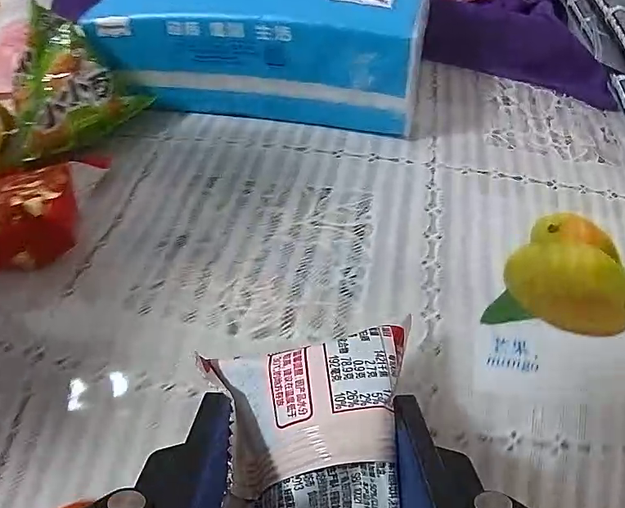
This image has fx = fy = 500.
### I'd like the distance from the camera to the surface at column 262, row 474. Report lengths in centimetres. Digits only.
10.6

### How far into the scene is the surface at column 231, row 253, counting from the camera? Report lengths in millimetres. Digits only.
178

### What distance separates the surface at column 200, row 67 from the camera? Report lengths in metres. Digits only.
0.213

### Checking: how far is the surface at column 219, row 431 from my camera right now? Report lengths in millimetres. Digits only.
98

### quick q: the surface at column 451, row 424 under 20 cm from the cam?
yes

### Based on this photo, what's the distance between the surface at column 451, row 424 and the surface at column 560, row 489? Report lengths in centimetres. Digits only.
3.9

